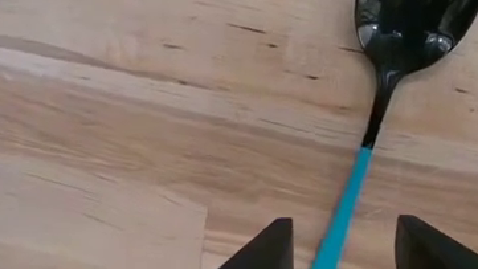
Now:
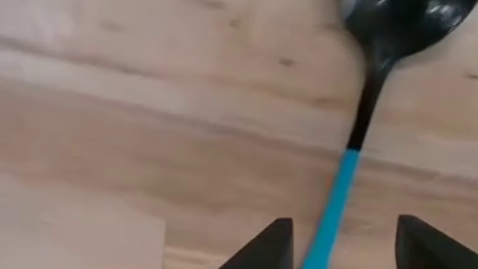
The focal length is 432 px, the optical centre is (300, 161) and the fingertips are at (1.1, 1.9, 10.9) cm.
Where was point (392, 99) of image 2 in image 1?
[398, 107]
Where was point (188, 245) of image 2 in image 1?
[226, 229]
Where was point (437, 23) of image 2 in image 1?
[434, 50]
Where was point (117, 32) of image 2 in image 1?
[174, 51]
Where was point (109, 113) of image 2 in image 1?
[163, 116]
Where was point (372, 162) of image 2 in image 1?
[382, 158]
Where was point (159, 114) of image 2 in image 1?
[205, 118]
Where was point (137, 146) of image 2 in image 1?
[184, 144]
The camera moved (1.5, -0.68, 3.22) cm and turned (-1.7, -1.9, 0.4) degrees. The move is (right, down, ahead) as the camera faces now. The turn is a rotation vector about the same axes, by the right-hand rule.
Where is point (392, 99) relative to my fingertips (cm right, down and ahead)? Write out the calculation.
In image 1: (398, 107)
Lens distortion: small
Corrected for the turn = (398, 107) rotated by (1.7, 1.9, -0.4) degrees = (413, 93)
Parallax in x = 413 − 392 = 21 px
Pixels from centre = 413 − 300 = 113 px
Depth = (focal length × move right − pixels from centre × move ahead) ÷ parallax = (432 × 1.5 − 113 × 3.22) ÷ 21 = (648 − 363.86) ÷ 21 = 284.14 ÷ 21 = 13.5 cm
Right of the camera = (x − centre x) × depth ÷ focal length = (392 − 300) × 13.5 ÷ 432 = 2.9 cm
Down from the camera = (y − centre y) × depth ÷ focal length = (99 − 161) × 13.5 ÷ 432 = -1.9 cm
Offset = (right, down, depth) − fingertips = (2.9, -1.9, 13.5) − (1.1, 1.9, 10.9) = (1.8, -3.8, 2.6) cm
Would closing now pinch that exact spot? no
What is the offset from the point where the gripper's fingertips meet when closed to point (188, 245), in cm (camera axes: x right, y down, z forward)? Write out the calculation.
In image 1: (226, 229)
Lens distortion: small
Corrected for the turn = (226, 229) rotated by (1.7, 1.9, -0.4) degrees = (241, 216)
Parallax in x = 241 − 188 = 53 px
Pixels from centre = 241 − 300 = -59 px
Depth = (focal length × move right − pixels from centre × move ahead) ÷ parallax = (432 × 1.5 − (-59) × 3.22) ÷ 53 = (648 − (-189.98)) ÷ 53 = 837.98 ÷ 53 = 15.8 cm
Right of the camera = (x − centre x) × depth ÷ focal length = (188 − 300) × 15.8 ÷ 432 = -4.1 cm
Down from the camera = (y − centre y) × depth ÷ focal length = (245 − 161) × 15.8 ÷ 432 = 3.1 cm
Offset = (right, down, depth) − fingertips = (-4.1, 3.1, 15.8) − (1.1, 1.9, 10.9) = (-5.2, 1.2, 4.9) cm
Would closing now pinch that exact spot? no
